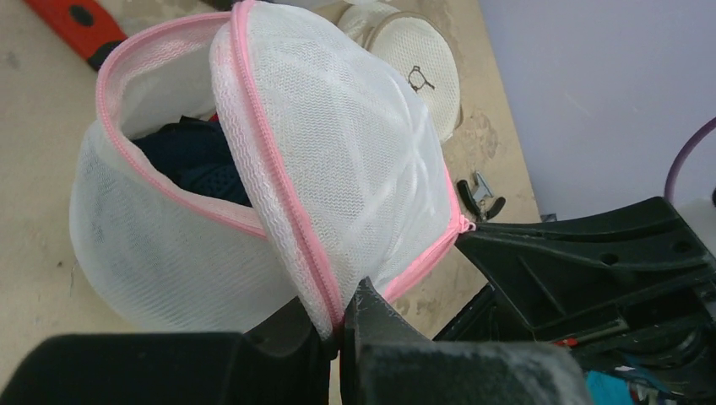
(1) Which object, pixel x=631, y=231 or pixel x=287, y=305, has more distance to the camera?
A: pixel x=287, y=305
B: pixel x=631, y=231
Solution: B
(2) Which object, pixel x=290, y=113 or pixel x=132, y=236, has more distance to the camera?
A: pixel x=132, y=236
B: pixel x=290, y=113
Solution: A
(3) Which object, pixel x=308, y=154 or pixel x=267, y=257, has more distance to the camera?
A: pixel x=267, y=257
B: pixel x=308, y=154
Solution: A
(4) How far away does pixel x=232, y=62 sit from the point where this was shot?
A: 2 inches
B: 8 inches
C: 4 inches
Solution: C
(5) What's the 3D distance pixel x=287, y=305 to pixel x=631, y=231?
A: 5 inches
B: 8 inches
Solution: B
